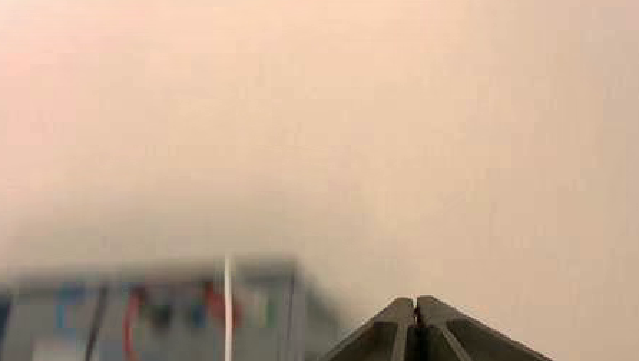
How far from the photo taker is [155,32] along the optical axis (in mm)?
649

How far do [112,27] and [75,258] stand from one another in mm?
264

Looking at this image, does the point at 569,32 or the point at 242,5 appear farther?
the point at 242,5

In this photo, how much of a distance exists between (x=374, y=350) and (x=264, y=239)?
0.39 meters

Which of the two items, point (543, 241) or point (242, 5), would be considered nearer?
point (543, 241)

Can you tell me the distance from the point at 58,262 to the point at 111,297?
0.15m

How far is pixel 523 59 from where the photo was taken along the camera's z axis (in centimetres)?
51.6

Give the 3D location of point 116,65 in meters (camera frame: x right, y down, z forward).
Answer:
(-0.200, -0.114, 0.638)

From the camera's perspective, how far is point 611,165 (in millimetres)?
445

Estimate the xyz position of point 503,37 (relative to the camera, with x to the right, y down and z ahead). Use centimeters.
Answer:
(16.4, -12.6, 53.3)

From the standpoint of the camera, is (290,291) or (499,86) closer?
(290,291)

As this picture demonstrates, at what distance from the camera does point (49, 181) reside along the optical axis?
583mm

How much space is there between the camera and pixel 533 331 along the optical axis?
399 mm

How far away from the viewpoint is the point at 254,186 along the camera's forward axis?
520 millimetres

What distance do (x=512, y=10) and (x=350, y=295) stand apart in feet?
0.98

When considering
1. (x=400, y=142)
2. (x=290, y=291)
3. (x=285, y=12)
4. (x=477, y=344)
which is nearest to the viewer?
(x=477, y=344)

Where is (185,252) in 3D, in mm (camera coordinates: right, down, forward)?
(-107, 60, 505)

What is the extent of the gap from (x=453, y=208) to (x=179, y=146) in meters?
0.26

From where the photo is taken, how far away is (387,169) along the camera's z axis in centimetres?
49.5

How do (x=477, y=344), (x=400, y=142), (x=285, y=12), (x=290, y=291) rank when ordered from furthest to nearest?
(x=285, y=12)
(x=400, y=142)
(x=290, y=291)
(x=477, y=344)

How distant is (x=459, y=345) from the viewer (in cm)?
10.3

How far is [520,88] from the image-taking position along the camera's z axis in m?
0.50

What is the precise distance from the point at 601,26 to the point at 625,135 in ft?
0.37
